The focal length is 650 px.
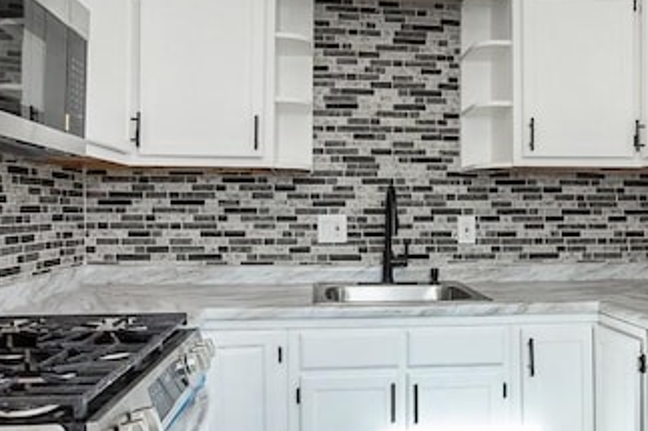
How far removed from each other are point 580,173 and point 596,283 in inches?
19.2

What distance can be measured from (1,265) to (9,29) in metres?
0.95

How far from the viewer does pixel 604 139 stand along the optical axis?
2.47 meters

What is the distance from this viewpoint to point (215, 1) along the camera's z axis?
2.44 metres

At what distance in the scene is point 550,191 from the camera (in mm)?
2782

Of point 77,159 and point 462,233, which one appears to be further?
point 462,233

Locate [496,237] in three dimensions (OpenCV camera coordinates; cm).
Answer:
(76, 10, 278)

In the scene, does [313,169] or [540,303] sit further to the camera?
[313,169]

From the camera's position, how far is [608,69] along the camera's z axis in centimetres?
247

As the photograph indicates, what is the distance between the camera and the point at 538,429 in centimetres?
215

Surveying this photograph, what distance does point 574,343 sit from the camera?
2.16 metres

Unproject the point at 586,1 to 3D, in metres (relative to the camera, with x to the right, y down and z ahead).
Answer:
(1.04, -0.85, 2.47)

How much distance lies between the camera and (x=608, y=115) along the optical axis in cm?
247

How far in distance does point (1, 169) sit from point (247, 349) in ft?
3.09

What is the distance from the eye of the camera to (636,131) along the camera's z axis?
2.46 metres

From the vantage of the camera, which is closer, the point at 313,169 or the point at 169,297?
the point at 169,297

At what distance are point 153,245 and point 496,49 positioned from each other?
165cm

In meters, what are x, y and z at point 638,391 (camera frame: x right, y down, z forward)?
(0.96, 0.53, 1.90)

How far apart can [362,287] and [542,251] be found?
2.71 ft

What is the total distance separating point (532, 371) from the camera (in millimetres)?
2149

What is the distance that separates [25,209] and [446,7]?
6.09ft
